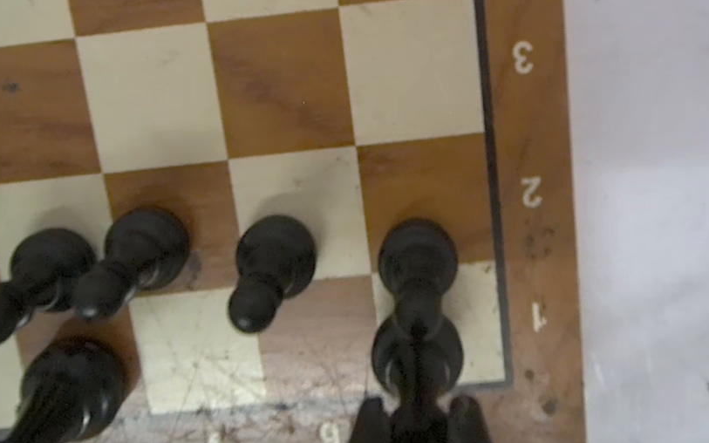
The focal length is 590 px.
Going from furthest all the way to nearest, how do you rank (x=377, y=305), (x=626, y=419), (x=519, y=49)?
(x=626, y=419) → (x=377, y=305) → (x=519, y=49)

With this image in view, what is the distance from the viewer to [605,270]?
13.5 centimetres

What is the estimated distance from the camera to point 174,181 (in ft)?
0.400

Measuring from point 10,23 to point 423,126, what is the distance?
0.266ft

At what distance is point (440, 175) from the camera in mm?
115

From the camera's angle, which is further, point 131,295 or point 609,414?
point 609,414

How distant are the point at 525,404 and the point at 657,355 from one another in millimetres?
37

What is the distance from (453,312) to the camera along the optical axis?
12.5cm

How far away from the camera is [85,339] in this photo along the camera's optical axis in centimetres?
13.5

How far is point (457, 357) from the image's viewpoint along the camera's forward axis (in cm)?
12.1

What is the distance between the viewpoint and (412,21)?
0.105 m

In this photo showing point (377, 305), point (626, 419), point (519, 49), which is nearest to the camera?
point (519, 49)

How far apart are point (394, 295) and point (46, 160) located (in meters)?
0.073

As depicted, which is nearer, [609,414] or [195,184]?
[195,184]

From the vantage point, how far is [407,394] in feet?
0.345

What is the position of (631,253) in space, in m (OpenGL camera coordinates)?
(0.064, -0.006, -0.133)

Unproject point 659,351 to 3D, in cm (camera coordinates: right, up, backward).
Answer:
(7.3, -2.8, -14.1)

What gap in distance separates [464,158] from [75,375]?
0.284 feet

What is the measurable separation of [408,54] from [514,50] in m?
0.020

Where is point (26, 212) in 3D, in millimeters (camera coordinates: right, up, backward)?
(-65, 3, -128)

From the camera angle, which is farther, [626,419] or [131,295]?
[626,419]

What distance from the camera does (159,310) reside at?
13.2 cm
